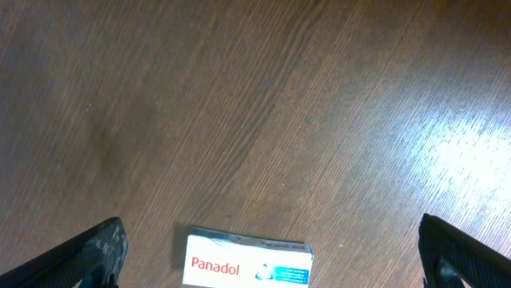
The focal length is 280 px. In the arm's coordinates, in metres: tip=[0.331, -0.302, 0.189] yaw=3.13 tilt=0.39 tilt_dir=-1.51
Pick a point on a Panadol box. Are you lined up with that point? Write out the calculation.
Panadol box: at (246, 267)
Where the gripper would land: (268, 157)
Gap right in the image ~ -0.021 m
Gap up in the image ~ -0.101 m
Image right, in the arm's axes = (cos(yaw), sin(yaw)) = (cos(3.13), sin(3.13)) = (-1.000, 0.012)
Image up, in the arm's axes = (-sin(yaw), cos(yaw)) = (-0.012, -1.000)
Move = gap right * image right + gap up * image up = -0.021 * (-1.000, 0.012) + (-0.101) * (-0.012, -1.000) = (0.022, 0.101) m
Goal = tip + move = (0.331, -0.302) + (0.022, 0.101) = (0.353, -0.201) m
Distance to move = sqrt(0.022**2 + 0.101**2) = 0.103 m
Lined up (within 0.02 m)? 0.103 >= 0.02, so no
